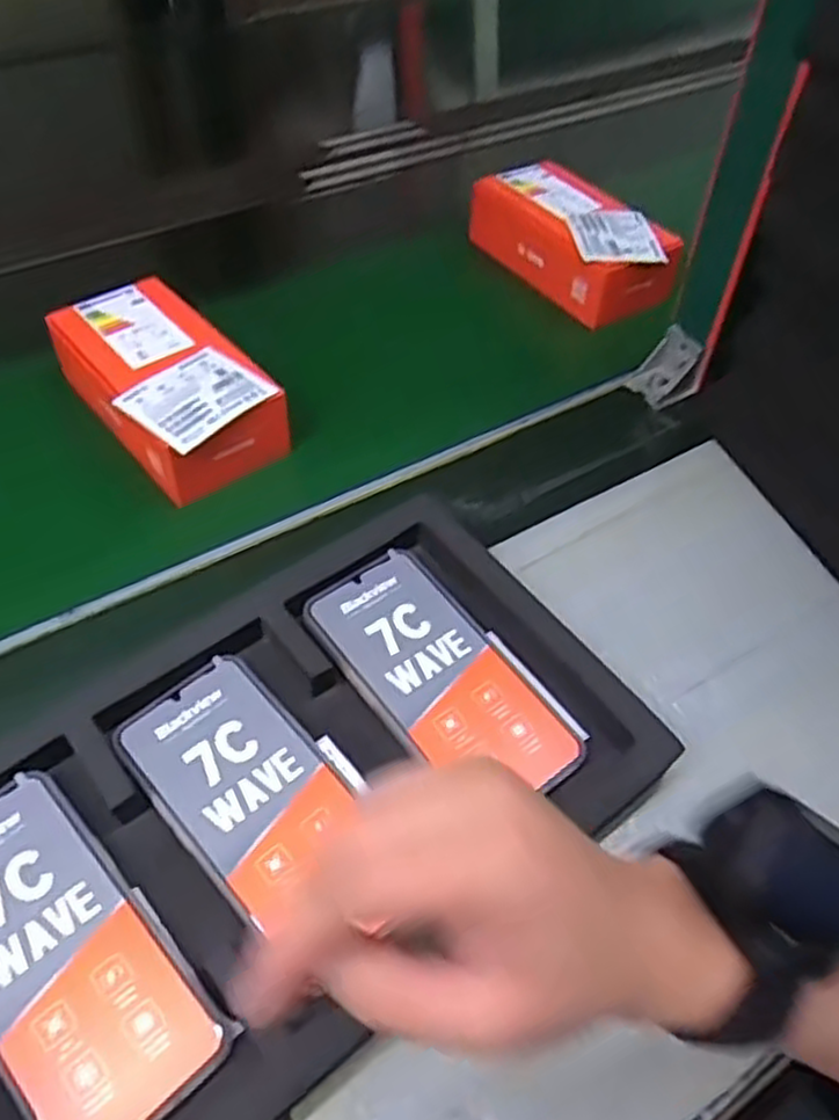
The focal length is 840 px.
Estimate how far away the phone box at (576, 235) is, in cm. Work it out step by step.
Edges: (474, 184), (665, 301)
Real size ≈ 21.1 cm
Size in pixels = √((665 − 474)² + (301 − 184)²) = 224 px
Distance = focal length × real size / size in pixels = 840 × 21.1 / 224 = 79.1 cm
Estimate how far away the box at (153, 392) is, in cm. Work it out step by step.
Edges: (94, 296), (249, 474)
Real size ≈ 17.2 cm
Size in pixels = √((249 − 94)² + (474 − 296)²) = 236 px
Distance = focal length × real size / size in pixels = 840 × 17.2 / 236 = 61.2 cm
